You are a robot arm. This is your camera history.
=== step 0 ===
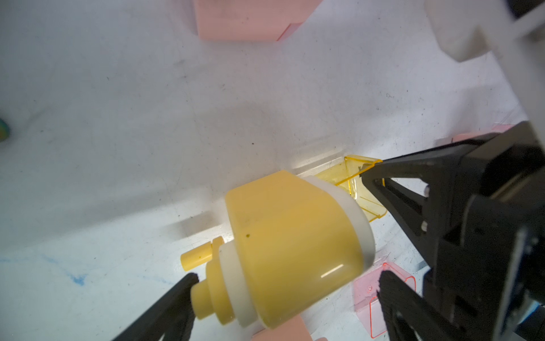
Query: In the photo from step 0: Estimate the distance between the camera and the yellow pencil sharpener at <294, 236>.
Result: ~8.2 centimeters
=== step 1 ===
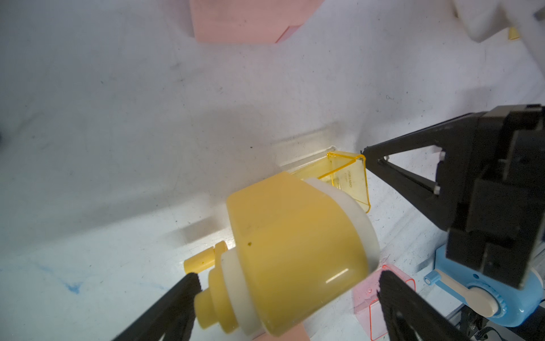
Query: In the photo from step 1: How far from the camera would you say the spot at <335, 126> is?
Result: ~16.4 centimeters
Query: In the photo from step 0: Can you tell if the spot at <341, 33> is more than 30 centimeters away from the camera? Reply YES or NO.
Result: NO
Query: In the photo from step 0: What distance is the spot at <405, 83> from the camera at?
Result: ~18.9 centimeters
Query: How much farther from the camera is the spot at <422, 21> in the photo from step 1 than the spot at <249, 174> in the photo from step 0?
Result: 3.4 centimeters
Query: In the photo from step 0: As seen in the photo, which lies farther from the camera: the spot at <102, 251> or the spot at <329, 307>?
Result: The spot at <329, 307>
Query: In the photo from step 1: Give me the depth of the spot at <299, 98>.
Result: ~14.6 centimeters
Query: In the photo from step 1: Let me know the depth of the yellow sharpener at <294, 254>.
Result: ~7.7 centimeters
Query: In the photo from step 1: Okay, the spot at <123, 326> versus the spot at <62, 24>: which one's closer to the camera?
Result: The spot at <62, 24>
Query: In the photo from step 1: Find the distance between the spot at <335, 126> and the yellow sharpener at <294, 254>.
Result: ~11.7 centimeters
